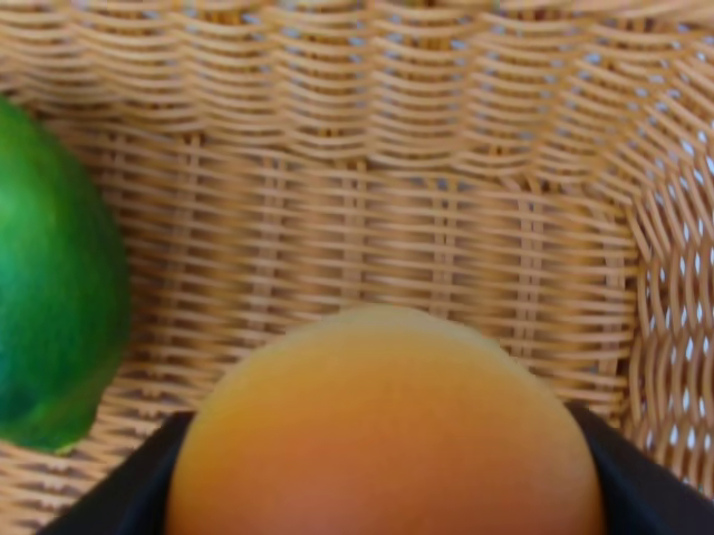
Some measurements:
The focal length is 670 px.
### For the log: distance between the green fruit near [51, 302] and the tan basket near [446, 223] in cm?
Best guess: 10.6 cm.

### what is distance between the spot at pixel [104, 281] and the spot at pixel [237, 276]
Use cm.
Somewhere around 4.4 cm.

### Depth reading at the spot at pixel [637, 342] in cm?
It's about 19.2 cm away.

